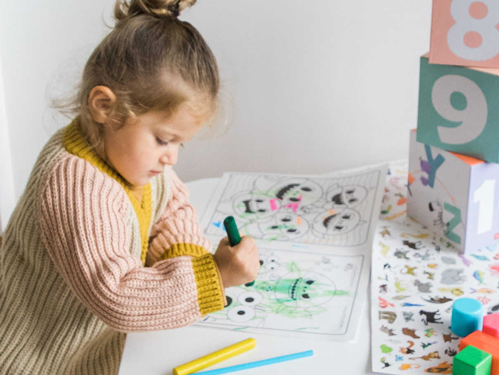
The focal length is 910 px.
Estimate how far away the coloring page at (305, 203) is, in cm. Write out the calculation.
Endpoints: (207, 208), (378, 208)
Real size ≈ 27.3 cm
Size in the image = 378 - 207 = 171 px
Depth = focal length × real size / size in the image = 910 × 27.3 / 171 = 145.3 cm
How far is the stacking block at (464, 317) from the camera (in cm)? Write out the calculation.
Endpoints: (463, 297), (463, 337)
Real size ≈ 4.9 cm
Size in the image = 337 - 297 = 40 px
Depth = focal length × real size / size in the image = 910 × 4.9 / 40 = 111.5 cm
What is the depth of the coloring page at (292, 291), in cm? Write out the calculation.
Endpoints: (208, 315), (349, 330)
Real size ≈ 19.1 cm
Size in the image = √((349 - 208)² + (330 - 315)²) = 142 px
Depth = focal length × real size / size in the image = 910 × 19.1 / 142 = 122.4 cm
